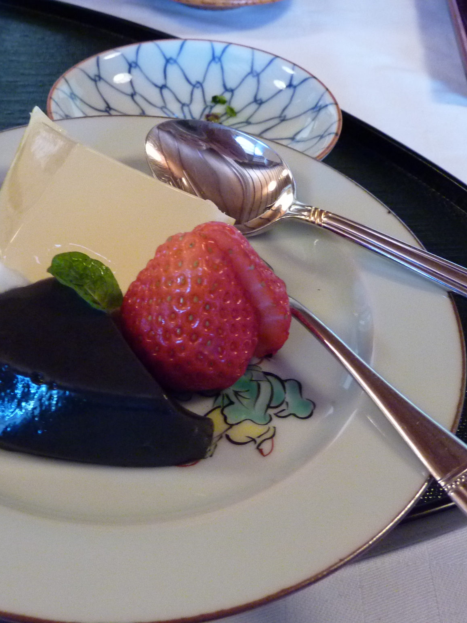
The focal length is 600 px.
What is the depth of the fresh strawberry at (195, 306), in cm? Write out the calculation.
Opposite edges: (140, 360), (264, 261)
Physical size ≈ 4.2 cm
Size in pixels = √((264 - 140)² + (360 - 261)²) = 159 px
Distance from the camera = focal length · physical size / size in pixels = 600 · 4.2 / 159 = 15.8 cm
